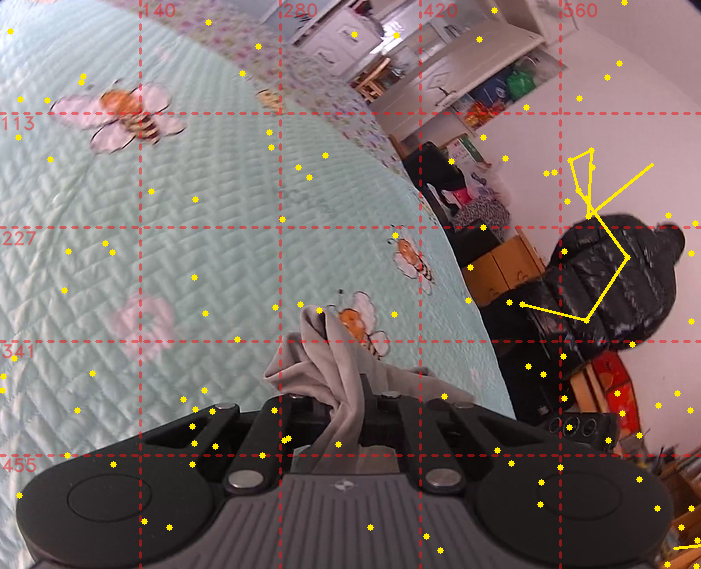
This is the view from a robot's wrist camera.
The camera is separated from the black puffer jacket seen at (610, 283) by 85.5 centimeters.
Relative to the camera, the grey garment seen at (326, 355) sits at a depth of 12.6 centimeters.
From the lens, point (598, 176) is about 158.8 centimeters away.
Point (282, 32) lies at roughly 173.8 centimeters from the camera.
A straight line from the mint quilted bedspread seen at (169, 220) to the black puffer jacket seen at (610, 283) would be 117.0 centimeters long.
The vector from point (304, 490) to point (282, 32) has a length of 244.8 centimeters.
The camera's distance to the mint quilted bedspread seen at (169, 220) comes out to 25.4 centimeters.
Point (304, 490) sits 5.9 centimeters from the camera.
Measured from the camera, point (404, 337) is 46.1 centimeters away.
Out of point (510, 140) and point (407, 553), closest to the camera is point (407, 553).
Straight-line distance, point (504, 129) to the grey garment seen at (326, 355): 264.0 centimeters.
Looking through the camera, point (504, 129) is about 215.6 centimeters away.
